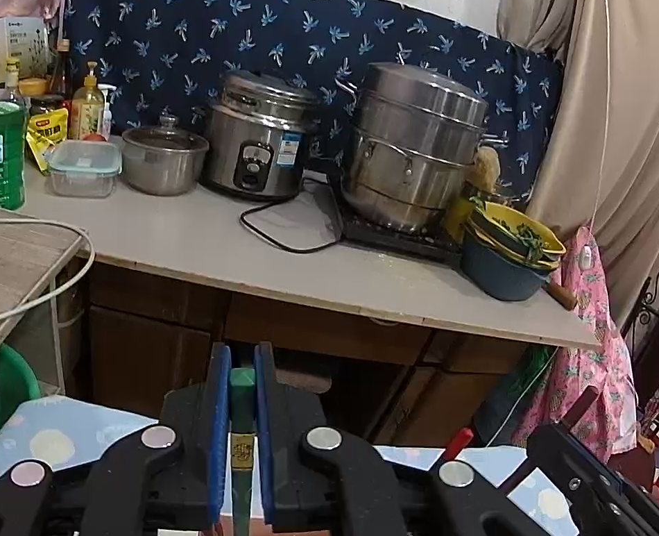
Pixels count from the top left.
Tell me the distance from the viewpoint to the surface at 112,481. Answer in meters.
0.061 meters.
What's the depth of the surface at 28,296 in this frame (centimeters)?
41.3 centimeters.
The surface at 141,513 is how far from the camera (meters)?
0.056 meters.
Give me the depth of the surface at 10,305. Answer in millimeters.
385 millimeters.
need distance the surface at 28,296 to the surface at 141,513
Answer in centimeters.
48.2 centimeters.
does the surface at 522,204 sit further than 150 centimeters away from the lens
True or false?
False.
